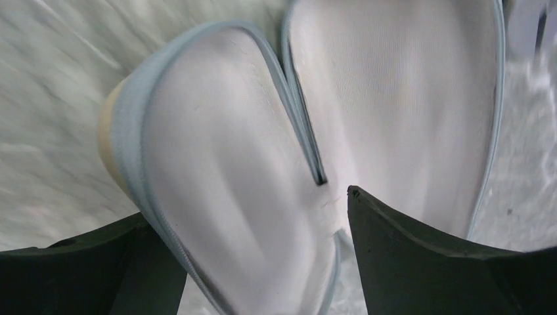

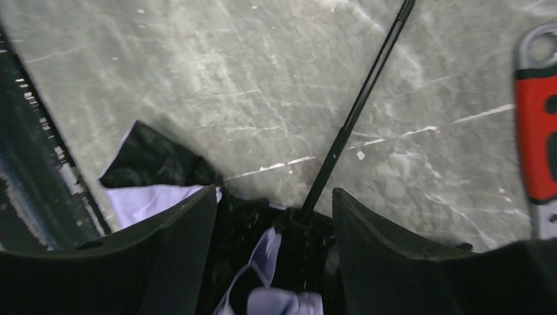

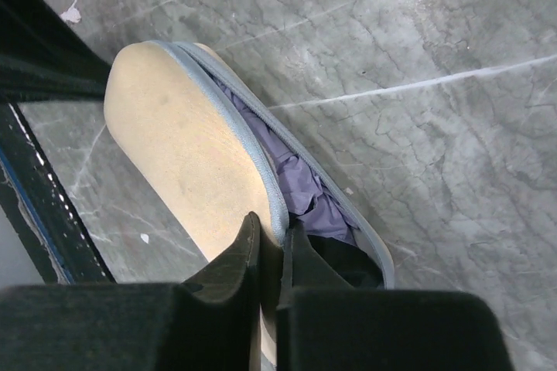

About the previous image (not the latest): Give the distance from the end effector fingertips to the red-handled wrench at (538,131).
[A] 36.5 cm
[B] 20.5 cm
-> [B]
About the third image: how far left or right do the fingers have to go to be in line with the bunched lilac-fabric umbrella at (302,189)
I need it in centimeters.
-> Right 1.1 cm
